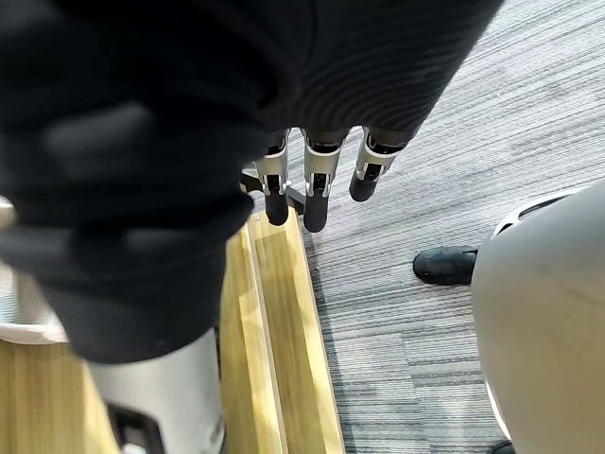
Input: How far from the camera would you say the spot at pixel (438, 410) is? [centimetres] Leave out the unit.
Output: 48.3
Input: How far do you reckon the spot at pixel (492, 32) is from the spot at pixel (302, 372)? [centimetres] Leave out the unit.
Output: 69.8
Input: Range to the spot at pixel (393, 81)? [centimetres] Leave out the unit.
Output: 7.3
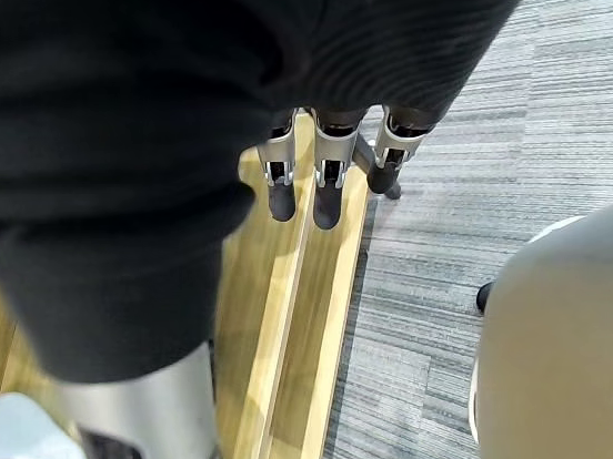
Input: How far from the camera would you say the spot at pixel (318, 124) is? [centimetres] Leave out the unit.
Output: 12.5
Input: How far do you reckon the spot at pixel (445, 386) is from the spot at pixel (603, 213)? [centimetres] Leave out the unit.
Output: 47.8
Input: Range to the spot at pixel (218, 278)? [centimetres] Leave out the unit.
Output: 6.0
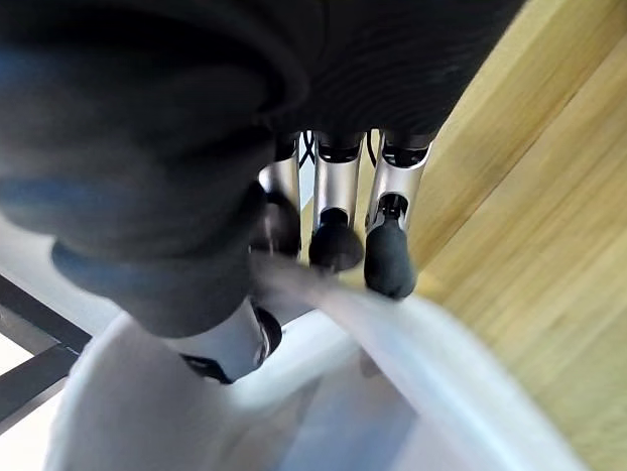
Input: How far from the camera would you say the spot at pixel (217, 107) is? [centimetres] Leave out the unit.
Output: 4.5
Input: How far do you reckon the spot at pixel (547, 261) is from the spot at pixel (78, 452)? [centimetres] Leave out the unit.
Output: 16.7
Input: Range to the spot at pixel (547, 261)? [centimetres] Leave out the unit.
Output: 12.3
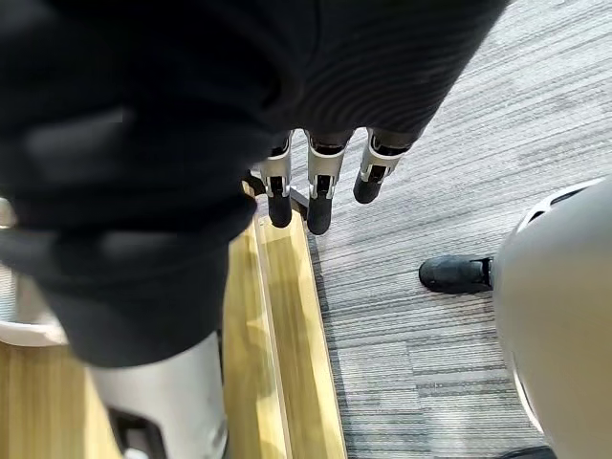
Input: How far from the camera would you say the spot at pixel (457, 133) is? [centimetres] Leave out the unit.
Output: 52.3
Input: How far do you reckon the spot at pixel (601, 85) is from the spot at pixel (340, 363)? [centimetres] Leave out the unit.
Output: 64.0
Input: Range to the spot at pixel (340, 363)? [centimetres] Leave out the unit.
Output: 56.0
